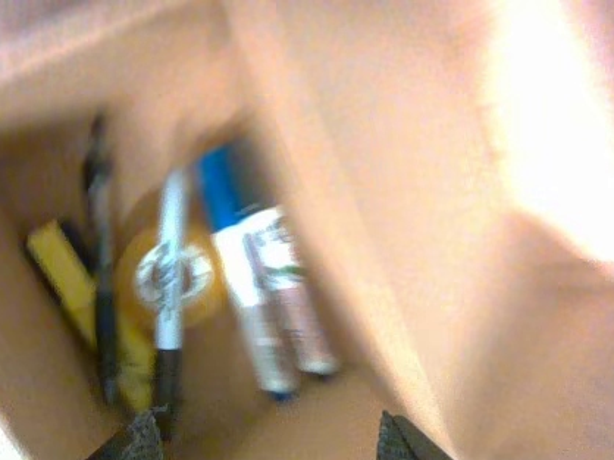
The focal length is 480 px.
If you stood where the camera is, facing the same way, which way, right or left, would you turn your head to look straight at the black pen @ (100,252)? Answer: left
In this photo, which way should my eyes move to go from the tape roll @ (197,274) to the grey marker @ (298,318), right or left? Answer: right
If the black pen @ (100,252) stays put and the blue marker @ (238,253) is nudged so they touch, which way is the blue marker @ (238,253) nudged, right or left, as the camera sees it? Answer: left
A vertical line sweeps across the photo from right to left. Which does it reach last, the grey marker @ (298,318) or the tape roll @ (197,274)? Answer: the tape roll
